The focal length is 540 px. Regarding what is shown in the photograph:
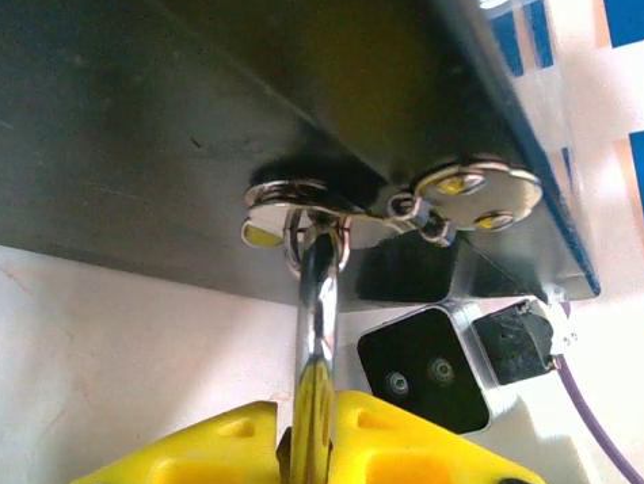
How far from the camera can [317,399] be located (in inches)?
2.75

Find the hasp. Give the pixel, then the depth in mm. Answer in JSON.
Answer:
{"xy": [370, 231], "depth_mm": 86}

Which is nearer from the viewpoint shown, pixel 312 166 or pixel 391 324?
pixel 312 166

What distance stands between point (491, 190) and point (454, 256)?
0.051m

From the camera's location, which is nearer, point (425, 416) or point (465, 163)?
point (465, 163)

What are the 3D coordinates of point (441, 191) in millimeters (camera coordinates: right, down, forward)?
(16, -7, 74)

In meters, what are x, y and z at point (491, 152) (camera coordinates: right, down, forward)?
(0.021, -0.011, 0.067)

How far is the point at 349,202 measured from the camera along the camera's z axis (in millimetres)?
79

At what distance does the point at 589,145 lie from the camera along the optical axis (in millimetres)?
631

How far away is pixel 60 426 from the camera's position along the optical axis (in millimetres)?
95

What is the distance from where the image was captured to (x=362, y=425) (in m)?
0.082

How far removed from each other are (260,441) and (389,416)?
2.1cm

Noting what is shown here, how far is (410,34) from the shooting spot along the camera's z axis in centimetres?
4.6

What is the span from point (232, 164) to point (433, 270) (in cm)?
7.9

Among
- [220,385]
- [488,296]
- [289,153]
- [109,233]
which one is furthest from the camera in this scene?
[488,296]

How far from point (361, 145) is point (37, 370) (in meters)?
0.071

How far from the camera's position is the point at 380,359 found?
0.636ft

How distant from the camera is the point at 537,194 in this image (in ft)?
0.256
